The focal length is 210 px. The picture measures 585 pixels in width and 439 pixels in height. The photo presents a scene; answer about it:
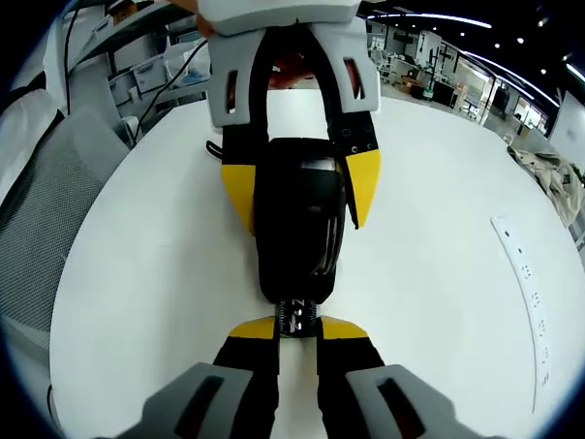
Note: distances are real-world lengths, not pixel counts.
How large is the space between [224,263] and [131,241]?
0.115 metres

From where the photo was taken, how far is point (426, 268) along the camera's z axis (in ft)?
0.473

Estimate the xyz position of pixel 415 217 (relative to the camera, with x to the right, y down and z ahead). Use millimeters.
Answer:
(123, -2, 181)

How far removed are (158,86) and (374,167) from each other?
59.73 inches

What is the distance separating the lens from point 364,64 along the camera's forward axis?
0.274ft

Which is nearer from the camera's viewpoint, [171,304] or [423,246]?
[171,304]

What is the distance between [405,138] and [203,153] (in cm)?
32.1

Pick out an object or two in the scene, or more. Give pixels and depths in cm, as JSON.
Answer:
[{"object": "tape measure", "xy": [296, 214], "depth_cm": 9.0}]

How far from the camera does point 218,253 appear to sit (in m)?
0.159

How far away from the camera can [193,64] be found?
685 millimetres

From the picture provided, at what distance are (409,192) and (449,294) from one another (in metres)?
0.122

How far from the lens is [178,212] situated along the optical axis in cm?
18.8

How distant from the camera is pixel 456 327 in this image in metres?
0.108

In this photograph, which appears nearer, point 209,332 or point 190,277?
point 209,332

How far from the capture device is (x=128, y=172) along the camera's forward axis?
24.8 cm

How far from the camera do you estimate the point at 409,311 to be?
12.3 centimetres

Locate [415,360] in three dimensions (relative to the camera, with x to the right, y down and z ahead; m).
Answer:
(0.085, 0.099, 0.099)

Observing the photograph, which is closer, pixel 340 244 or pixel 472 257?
pixel 340 244
